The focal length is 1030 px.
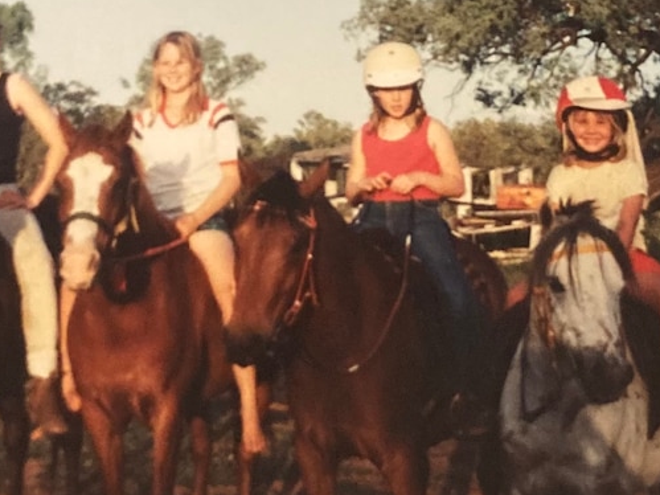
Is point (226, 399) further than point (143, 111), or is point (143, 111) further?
point (226, 399)

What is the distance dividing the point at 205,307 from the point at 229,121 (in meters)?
0.94

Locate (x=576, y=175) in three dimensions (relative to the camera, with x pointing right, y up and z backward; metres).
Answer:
(1.04, 0.30, -4.31)

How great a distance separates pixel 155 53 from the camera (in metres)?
5.15

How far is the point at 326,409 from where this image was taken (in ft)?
13.9

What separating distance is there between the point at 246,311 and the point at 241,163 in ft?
2.20

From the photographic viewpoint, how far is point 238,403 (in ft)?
19.1

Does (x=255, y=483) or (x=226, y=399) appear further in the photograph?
(x=226, y=399)

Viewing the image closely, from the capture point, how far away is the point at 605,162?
432cm

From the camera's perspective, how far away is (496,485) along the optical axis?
536cm

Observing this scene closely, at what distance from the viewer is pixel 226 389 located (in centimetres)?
554

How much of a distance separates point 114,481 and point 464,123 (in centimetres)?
390

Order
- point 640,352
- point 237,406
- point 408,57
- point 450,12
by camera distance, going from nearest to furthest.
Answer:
point 640,352
point 408,57
point 237,406
point 450,12

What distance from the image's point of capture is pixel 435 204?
4.91 metres

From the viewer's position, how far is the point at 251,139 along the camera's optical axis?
22.5 ft

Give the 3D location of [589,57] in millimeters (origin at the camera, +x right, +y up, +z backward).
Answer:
(2006, 1468, -7868)

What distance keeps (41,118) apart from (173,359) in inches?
52.9

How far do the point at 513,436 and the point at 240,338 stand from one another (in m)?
1.18

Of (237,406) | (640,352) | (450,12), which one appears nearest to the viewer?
(640,352)

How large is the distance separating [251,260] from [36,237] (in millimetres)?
1790

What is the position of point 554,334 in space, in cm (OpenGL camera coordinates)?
(84, -32, -382)

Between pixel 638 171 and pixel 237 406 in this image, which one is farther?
pixel 237 406

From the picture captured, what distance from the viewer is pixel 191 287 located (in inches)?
199
